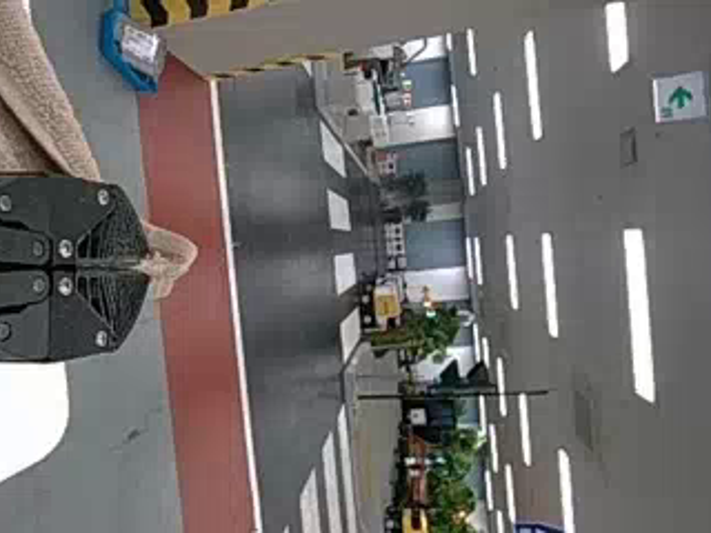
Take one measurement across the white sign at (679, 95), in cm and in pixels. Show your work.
Physical span ≈ 21.4 cm
Opposite edges: (677, 76), (683, 118)
Span in pixels = √((683 − 677)² + (118 − 76)²) = 42 px
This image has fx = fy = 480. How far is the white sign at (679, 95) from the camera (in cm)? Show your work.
Distance = focal length × physical span ÷ span in pixels = 480 × 21.4 ÷ 42 = 244.6 cm
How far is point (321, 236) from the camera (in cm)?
590.7
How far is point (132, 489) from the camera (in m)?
1.837
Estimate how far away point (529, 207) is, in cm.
662.1
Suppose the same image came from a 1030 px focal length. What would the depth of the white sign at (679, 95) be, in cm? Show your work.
Distance = focal length × physical span ÷ span in pixels = 1030 × 21.4 ÷ 42 = 524.8 cm
